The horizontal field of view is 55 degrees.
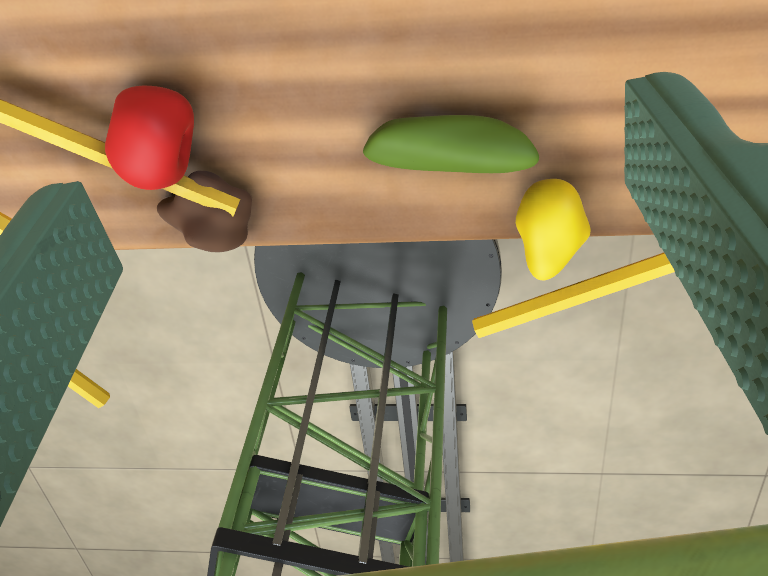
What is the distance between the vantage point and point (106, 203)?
0.620 m

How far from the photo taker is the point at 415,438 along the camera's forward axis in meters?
2.079

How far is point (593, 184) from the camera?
568 millimetres

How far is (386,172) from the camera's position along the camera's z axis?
0.578 m

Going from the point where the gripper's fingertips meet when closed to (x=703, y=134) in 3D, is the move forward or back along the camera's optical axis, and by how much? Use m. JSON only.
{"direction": "back", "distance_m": 0.034}

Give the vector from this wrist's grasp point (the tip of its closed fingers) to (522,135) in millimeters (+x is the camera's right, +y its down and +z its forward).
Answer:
(103, -86, 371)

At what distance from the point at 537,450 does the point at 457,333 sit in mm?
746

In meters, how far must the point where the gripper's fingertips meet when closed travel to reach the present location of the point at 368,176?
0.442

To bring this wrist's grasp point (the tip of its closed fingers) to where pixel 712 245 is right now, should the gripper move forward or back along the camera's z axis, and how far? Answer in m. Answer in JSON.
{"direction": "back", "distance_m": 0.043}

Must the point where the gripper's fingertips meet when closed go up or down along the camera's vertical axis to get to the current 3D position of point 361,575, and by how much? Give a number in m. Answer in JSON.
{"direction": "down", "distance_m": 0.040}

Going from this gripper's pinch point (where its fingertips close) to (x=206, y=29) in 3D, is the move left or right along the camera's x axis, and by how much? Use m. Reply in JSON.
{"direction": "left", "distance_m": 0.120}

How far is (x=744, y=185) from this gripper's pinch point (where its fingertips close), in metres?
0.072

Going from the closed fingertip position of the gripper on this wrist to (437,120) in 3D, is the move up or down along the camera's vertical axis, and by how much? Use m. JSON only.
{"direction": "up", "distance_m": 0.098}

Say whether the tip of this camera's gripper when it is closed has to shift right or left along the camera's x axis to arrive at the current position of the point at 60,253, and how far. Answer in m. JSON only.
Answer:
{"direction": "left", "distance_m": 0.052}

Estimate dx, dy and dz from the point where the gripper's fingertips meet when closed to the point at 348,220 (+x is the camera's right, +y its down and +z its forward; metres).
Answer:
(-0.024, -0.035, 0.464)

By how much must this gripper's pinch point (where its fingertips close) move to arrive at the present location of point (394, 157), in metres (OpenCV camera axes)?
(0.014, -0.074, 0.390)

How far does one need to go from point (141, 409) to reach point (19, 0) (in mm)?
1779

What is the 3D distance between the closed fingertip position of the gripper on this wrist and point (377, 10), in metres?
0.396

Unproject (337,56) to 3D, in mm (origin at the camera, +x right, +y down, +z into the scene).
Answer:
(-33, -166, 525)

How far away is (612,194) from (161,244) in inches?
14.99
